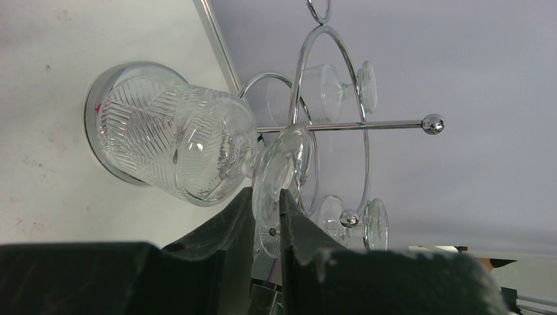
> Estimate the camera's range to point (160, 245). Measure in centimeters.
36 centimeters
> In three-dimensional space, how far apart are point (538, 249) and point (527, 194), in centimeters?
15 centimeters
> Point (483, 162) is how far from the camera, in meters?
0.47 meters
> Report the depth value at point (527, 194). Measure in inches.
19 inches
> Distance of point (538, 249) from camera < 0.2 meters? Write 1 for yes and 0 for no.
0
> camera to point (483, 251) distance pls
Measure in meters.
0.59 meters
